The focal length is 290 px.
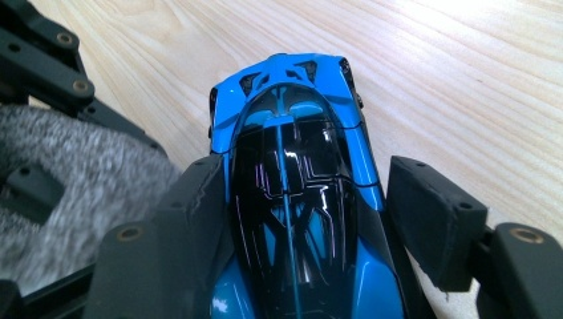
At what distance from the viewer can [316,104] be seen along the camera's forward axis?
4.59 inches

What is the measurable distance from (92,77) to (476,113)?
0.239 metres

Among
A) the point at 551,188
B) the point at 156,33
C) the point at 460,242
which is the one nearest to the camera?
the point at 460,242

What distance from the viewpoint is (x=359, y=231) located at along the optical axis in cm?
8.7

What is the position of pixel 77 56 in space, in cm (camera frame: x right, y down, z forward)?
(-8.9, -4.5, 12.5)

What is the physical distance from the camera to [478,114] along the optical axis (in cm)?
13.0

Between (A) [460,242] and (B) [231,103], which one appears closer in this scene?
(A) [460,242]

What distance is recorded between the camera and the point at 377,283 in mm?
78

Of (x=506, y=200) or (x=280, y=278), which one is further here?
(x=506, y=200)

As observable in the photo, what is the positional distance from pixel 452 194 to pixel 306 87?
7.7 cm

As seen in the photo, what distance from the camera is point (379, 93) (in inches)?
5.81

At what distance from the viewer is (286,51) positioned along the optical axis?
0.583ft

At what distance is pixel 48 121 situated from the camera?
9.7 cm

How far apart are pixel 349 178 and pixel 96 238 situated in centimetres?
7.8

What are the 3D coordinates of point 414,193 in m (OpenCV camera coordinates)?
(0.036, 0.009, 0.076)

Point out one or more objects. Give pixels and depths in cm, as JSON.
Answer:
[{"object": "car", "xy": [292, 200], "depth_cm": 8.8}]

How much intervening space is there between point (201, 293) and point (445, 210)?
0.059 meters

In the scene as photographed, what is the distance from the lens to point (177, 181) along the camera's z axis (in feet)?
0.248
